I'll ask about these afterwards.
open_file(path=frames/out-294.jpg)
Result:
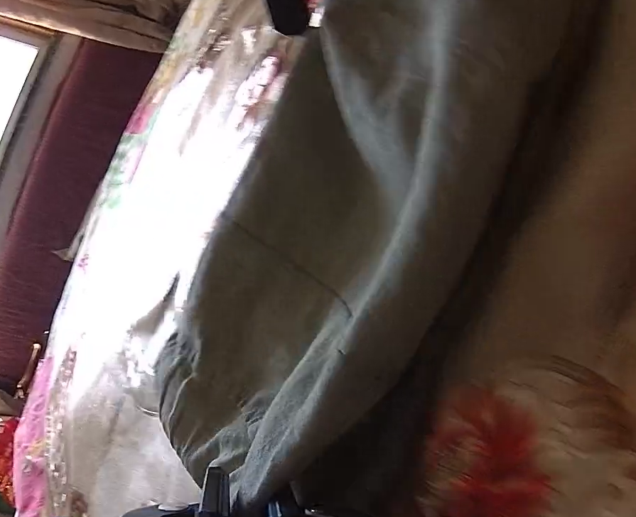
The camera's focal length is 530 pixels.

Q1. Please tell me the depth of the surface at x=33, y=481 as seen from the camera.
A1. 0.8 metres

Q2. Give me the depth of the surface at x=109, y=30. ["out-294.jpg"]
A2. 1.9 metres

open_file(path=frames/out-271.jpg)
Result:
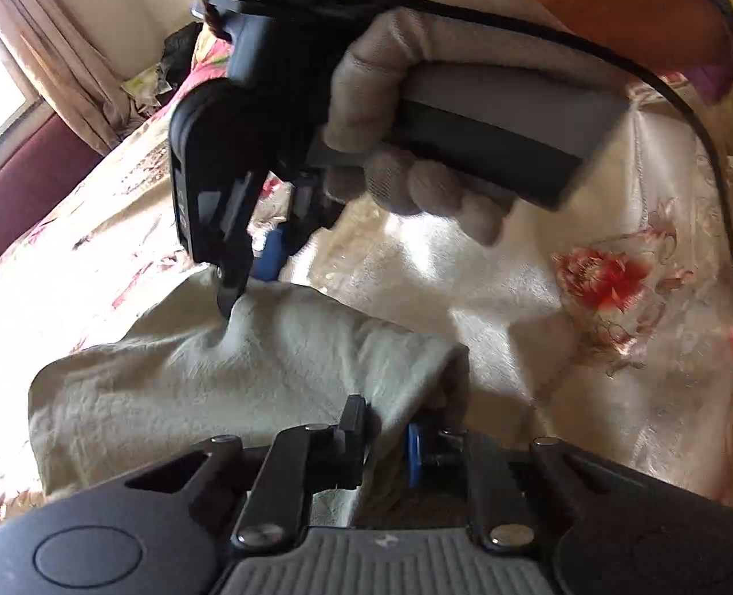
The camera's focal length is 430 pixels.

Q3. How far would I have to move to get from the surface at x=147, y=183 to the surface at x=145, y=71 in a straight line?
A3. 1.7 metres

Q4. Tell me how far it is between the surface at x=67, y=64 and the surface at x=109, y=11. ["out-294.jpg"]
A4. 0.3 metres

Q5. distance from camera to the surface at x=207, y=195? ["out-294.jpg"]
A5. 0.4 metres

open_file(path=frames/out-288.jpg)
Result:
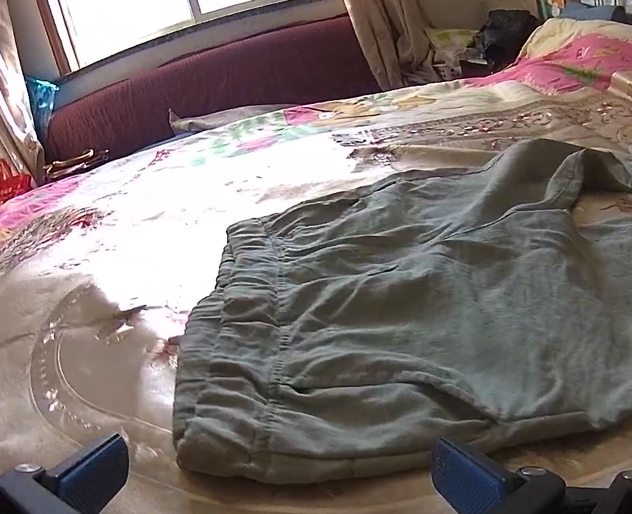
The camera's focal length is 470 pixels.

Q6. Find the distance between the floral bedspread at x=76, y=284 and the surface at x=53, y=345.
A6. 0.1 metres

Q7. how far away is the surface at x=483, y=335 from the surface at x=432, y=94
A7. 1.0 metres

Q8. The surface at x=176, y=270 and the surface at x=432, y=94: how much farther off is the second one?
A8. 0.6 metres

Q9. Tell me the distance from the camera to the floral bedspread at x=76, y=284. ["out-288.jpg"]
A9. 0.4 metres

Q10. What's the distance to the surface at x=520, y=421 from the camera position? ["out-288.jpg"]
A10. 0.2 metres

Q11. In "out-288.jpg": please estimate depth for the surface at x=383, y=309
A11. 0.3 metres

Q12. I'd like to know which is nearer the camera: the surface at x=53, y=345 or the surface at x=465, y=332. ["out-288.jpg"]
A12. the surface at x=465, y=332

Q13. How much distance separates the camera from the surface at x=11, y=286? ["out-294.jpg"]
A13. 1.9 metres

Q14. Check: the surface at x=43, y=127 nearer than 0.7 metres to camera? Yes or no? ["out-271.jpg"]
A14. no

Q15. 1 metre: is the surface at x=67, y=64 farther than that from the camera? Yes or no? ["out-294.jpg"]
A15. yes

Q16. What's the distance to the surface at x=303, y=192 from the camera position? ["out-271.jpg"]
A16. 0.2 metres

